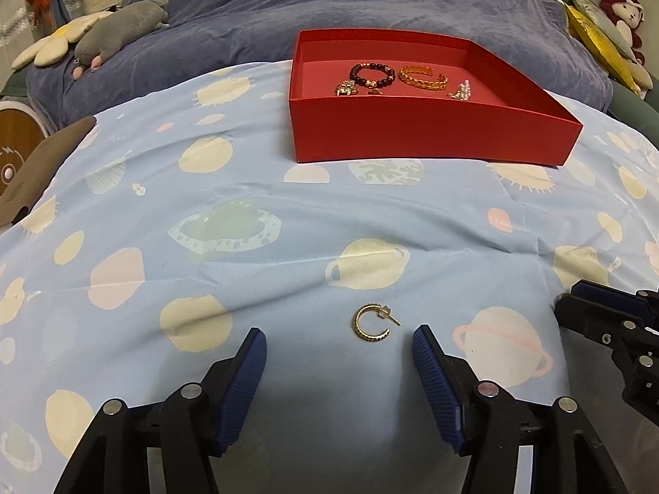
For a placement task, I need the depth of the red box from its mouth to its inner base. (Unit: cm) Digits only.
5
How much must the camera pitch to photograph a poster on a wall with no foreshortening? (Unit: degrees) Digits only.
54
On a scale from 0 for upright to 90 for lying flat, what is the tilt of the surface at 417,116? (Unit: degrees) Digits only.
1
